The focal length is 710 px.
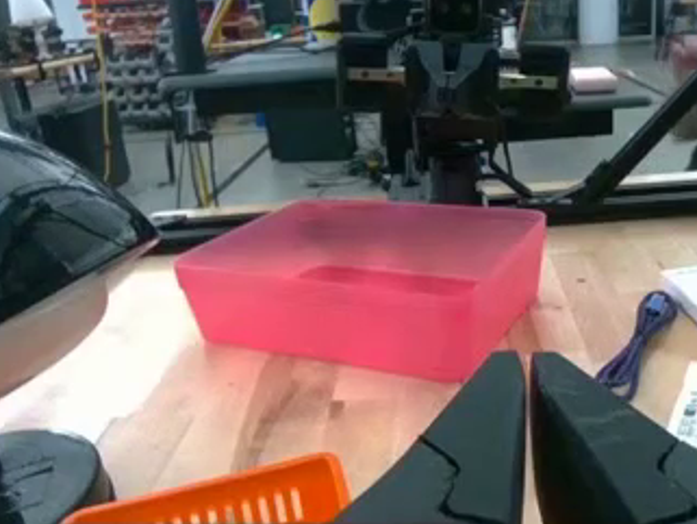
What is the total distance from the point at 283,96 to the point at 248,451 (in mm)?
803

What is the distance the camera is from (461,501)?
0.201ft

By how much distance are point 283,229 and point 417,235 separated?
0.418 ft

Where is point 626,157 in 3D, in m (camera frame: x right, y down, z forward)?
(0.296, -0.111, 0.714)

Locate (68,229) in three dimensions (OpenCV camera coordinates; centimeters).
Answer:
(-9.1, -1.1, 25.0)

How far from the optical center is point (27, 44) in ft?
12.825

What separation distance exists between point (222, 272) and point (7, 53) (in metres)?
3.828

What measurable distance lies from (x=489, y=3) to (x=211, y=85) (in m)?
0.725

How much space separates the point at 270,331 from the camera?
542mm

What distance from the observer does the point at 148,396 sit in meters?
0.518

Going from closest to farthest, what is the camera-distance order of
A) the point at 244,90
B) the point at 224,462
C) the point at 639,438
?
1. the point at 639,438
2. the point at 224,462
3. the point at 244,90

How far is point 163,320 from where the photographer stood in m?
0.629

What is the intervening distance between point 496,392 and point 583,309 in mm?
488

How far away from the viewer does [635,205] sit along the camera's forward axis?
0.717 m

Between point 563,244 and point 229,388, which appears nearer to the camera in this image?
point 229,388

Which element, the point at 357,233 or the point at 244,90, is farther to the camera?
the point at 244,90

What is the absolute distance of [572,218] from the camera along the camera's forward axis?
28.73 inches

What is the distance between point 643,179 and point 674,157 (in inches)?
2.51

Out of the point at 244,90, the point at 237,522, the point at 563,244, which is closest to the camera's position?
the point at 237,522

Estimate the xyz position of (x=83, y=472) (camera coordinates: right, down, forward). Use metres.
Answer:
(-0.129, 0.104, 0.372)

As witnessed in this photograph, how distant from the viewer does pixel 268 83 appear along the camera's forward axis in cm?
114.4

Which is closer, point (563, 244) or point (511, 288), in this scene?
point (511, 288)

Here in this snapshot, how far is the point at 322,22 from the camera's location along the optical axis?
4.546 feet
